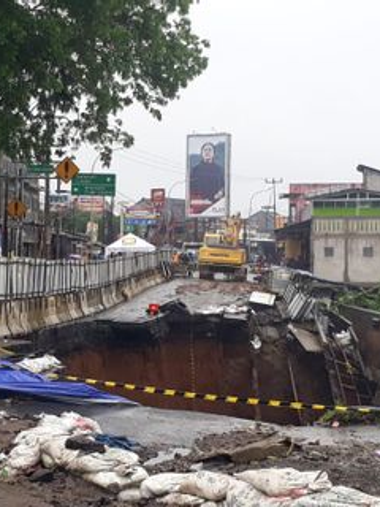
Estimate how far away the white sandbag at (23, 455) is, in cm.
737.1
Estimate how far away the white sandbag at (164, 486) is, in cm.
650.4
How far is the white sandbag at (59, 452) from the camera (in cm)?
728.9
